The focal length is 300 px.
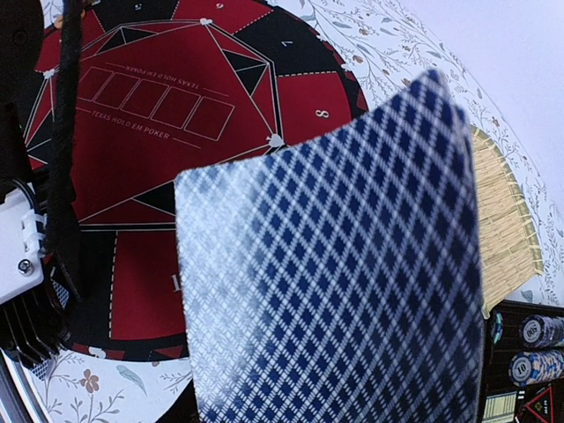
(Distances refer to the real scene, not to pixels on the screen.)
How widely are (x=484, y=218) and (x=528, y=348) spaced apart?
16.6 centimetres

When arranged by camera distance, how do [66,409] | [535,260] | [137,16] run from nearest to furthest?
[66,409] < [535,260] < [137,16]

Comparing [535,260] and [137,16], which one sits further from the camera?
[137,16]

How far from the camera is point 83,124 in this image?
0.246 metres

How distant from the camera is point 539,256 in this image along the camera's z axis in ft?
0.848

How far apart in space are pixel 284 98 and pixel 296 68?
0.052 meters

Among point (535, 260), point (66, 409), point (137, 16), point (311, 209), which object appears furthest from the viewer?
point (137, 16)

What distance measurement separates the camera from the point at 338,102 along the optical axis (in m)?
0.315

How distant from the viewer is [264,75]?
0.307m

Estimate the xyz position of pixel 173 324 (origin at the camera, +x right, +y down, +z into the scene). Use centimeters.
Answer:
(-8.5, 8.8, 20.8)

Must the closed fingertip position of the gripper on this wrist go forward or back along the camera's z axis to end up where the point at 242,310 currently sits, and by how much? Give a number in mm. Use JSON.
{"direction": "back", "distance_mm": 38}

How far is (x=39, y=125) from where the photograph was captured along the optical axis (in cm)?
23.5

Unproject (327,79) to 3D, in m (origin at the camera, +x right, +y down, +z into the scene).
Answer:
(0.051, -0.151, 0.324)

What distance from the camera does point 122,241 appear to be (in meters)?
0.220

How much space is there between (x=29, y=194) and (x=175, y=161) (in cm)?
14.8

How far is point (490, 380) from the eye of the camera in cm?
22.4

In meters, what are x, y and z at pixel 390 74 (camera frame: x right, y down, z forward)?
(0.144, -0.181, 0.358)

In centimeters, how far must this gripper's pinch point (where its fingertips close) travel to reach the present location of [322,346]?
5.2

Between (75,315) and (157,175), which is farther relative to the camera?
(157,175)

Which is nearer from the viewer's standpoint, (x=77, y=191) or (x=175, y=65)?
(x=77, y=191)

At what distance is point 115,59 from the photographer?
0.279 metres

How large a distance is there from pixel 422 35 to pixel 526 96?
20.5 centimetres

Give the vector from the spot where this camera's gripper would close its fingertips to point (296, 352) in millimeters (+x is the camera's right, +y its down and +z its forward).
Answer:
(1, -26, -42)

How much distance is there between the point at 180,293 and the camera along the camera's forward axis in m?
0.218

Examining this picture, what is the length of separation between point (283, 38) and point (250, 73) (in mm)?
82

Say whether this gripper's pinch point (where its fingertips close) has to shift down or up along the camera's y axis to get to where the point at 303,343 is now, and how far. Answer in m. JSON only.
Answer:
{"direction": "up", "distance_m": 0.028}

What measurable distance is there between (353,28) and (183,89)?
27.0cm
